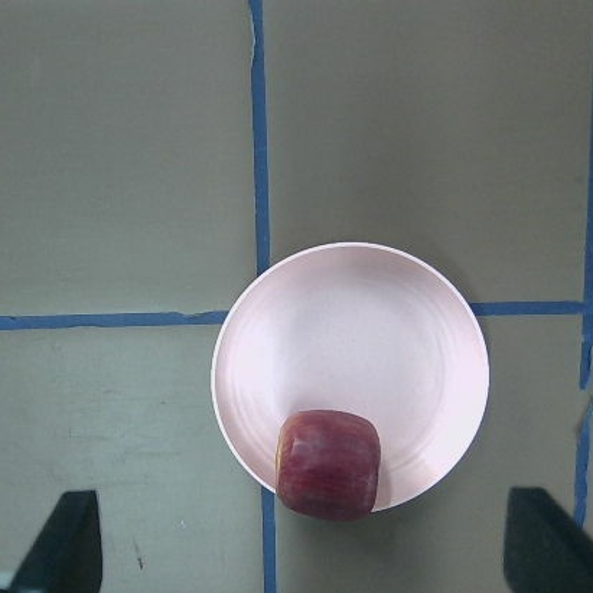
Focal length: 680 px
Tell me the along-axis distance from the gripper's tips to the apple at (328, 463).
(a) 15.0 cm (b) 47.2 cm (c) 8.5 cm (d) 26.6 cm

(d) 26.6 cm

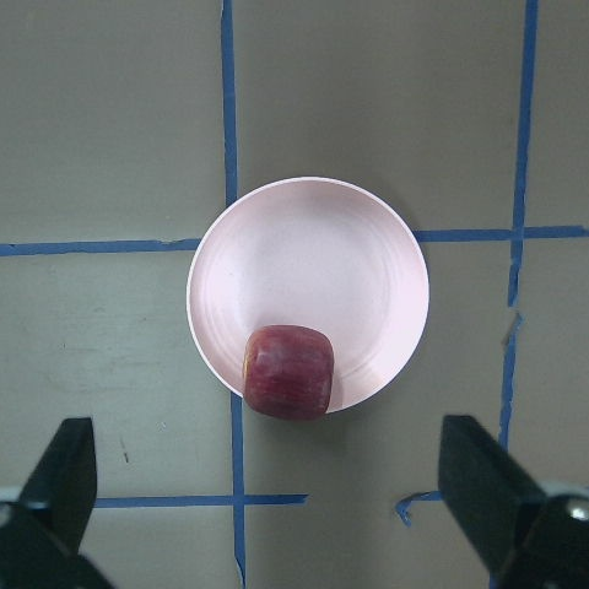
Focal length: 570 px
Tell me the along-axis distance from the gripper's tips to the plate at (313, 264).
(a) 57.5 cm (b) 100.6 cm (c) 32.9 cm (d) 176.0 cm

(c) 32.9 cm

